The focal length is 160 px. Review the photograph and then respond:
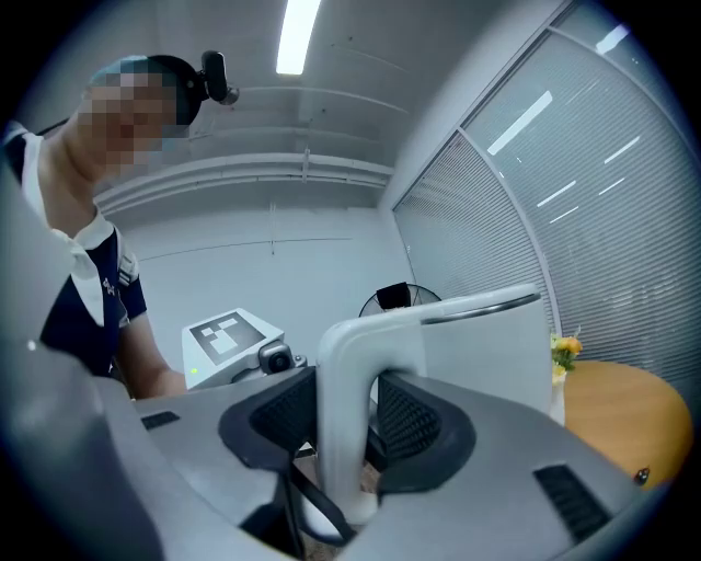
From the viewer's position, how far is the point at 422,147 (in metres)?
1.19

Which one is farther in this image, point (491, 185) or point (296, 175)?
point (296, 175)

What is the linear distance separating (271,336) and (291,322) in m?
1.30

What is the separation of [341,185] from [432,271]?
160.0 cm

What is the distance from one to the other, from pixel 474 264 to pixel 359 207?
1470 mm

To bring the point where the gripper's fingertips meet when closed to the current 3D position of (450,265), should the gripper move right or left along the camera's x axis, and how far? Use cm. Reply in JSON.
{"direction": "right", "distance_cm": 79.6}

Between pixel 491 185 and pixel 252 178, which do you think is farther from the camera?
pixel 252 178

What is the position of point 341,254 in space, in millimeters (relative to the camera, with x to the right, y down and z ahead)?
(-96, -282, 1670)

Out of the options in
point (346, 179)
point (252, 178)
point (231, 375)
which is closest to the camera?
point (231, 375)

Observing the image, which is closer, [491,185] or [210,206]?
[491,185]

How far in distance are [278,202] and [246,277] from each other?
0.95 meters

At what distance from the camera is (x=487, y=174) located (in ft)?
2.50

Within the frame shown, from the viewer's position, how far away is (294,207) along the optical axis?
1.72 m

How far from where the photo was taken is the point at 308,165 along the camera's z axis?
52.57 inches

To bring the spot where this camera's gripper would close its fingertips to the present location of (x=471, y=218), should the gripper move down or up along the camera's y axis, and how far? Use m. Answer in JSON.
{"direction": "up", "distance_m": 0.497}

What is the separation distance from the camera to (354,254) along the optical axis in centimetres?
171.0

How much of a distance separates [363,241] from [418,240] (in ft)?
1.99

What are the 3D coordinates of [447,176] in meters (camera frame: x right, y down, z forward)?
(0.756, -0.823, 1.053)

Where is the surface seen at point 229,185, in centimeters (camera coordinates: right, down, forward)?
(-149.6, -119.6, 160.0)

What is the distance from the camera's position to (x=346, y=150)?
6.139 feet

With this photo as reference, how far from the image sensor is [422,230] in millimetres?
1409

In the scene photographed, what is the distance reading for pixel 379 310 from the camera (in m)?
1.25

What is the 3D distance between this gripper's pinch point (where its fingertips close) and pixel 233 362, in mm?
81

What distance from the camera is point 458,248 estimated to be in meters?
1.10

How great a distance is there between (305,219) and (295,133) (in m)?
1.15

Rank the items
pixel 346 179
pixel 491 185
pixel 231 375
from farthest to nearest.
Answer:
1. pixel 346 179
2. pixel 491 185
3. pixel 231 375

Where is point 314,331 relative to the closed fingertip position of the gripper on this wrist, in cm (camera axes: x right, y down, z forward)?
(-29.7, 36.6, 125.4)
